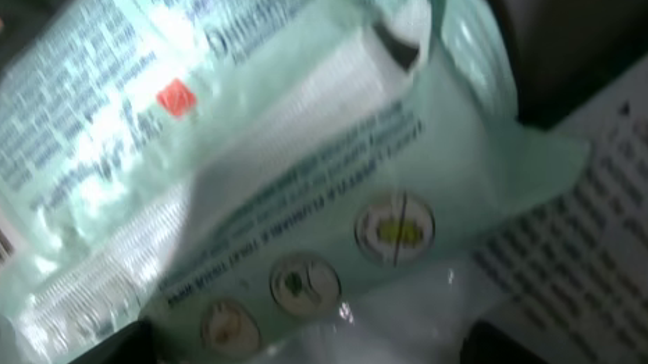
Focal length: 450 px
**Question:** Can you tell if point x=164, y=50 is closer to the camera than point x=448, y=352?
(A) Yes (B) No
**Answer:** A

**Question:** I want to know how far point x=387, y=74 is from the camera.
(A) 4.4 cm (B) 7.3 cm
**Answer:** B

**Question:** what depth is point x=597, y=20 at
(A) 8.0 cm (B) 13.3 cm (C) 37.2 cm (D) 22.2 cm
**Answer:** A

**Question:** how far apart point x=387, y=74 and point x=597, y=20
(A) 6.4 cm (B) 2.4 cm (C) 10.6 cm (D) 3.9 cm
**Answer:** D

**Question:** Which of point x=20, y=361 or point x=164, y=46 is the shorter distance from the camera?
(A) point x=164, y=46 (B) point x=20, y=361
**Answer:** A

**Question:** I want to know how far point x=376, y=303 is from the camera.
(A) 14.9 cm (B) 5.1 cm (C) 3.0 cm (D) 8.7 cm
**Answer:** D

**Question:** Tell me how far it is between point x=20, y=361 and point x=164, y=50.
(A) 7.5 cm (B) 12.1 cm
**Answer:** A

